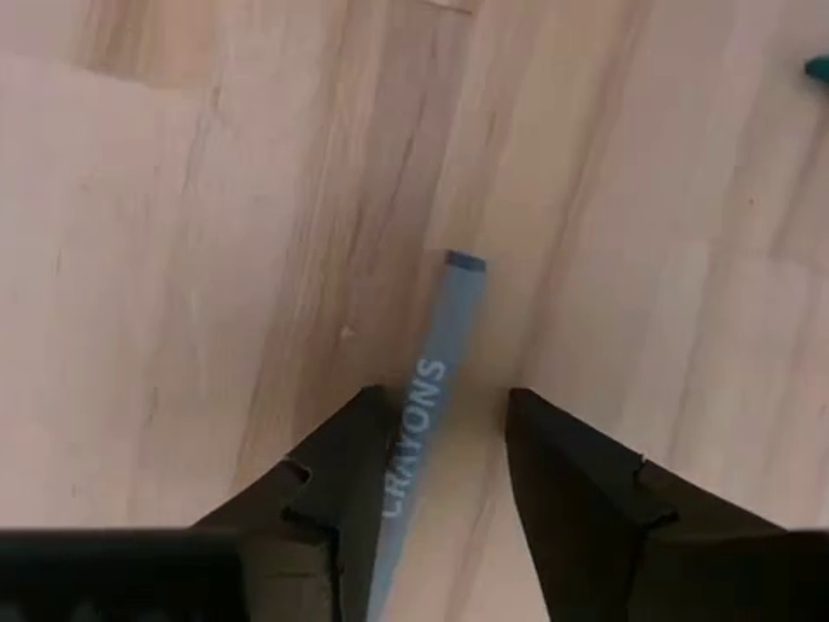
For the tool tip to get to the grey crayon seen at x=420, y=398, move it 6 mm to the left, 7 mm up and 7 mm back.
